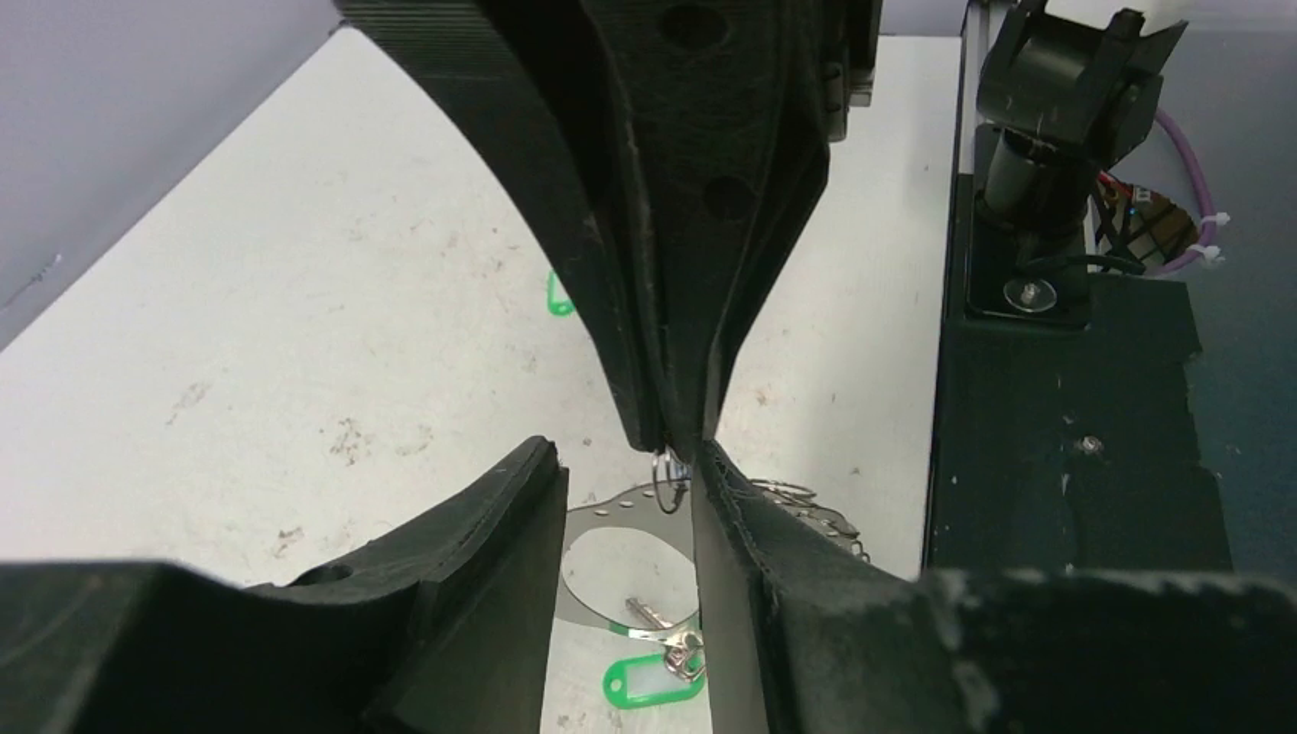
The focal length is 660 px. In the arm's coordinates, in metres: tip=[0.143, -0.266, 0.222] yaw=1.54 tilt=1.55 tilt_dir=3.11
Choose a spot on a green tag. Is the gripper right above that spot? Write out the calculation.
Green tag: at (652, 679)
Where the gripper would land: (622, 450)
Gap right in the picture: about -0.019 m, after correcting for the viewing angle (in raw pixels, the point is right of the landing spot)
Gap up in the picture: about 0.002 m
Picture right, in the arm's axes = (cos(yaw), sin(yaw)) = (cos(1.54), sin(1.54)) = (0.031, 1.000)
Picture up, in the arm's axes = (-sin(yaw), cos(yaw)) = (-1.000, 0.031)
Move = gap right * picture right + gap up * picture up = -0.019 * (0.031, 1.000) + 0.002 * (-1.000, 0.031) = (-0.003, -0.019) m
New position = tip + move = (0.143, -0.266) + (-0.003, -0.019) = (0.140, -0.285) m
Length of the move = sqrt((-0.003)^2 + (-0.019)^2) = 0.019 m
Lined up (within 0.02 m)? 0.019 < 0.02, so yes
